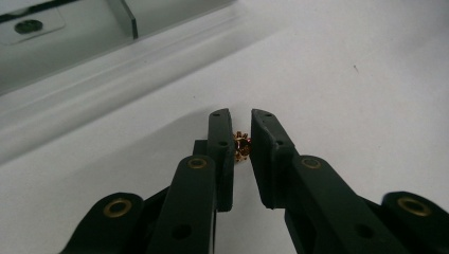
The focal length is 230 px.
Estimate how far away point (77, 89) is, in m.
0.098
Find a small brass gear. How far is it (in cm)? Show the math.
Pixel: (241, 141)
Edges: (242, 132), (242, 160)
Apparent span = 160 - 132 = 28 px
Physical span ≈ 1.2 cm
Depth = focal length * physical span / apparent span = 230 * 1.2 / 28 = 9.9 cm
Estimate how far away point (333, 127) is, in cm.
13.5
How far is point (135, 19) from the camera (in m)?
0.107
